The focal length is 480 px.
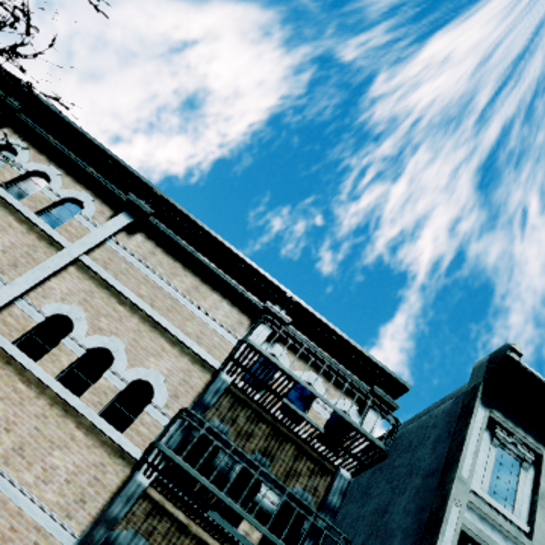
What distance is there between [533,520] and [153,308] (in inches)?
334

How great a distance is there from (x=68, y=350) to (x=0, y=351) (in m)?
1.12

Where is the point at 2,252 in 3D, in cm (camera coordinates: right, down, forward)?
(-525, -37, 906)

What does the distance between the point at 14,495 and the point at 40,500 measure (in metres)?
0.37

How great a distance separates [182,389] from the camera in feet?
29.0

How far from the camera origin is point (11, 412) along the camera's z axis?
282 inches

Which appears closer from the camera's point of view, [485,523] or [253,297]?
[485,523]

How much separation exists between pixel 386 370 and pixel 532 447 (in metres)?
3.38

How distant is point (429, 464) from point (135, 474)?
21.3 feet

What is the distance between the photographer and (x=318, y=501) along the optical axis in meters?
8.57

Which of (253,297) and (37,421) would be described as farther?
(253,297)

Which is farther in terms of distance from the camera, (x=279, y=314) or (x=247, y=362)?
(x=279, y=314)

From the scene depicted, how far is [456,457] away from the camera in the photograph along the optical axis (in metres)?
9.49

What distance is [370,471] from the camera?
12.9 metres

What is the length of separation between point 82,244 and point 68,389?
127 inches

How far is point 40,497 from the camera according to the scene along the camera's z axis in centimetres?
654

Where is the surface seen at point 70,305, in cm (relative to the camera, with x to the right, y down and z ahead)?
(-390, 65, 897)

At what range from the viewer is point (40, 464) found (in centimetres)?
685

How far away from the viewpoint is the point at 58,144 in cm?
1141

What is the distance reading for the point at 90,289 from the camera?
940 cm

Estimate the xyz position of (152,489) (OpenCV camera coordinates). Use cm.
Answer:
(-198, 357, 736)

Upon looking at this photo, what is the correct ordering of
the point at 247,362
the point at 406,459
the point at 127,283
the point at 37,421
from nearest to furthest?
the point at 37,421, the point at 247,362, the point at 127,283, the point at 406,459

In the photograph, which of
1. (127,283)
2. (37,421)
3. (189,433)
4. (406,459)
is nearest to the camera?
(37,421)
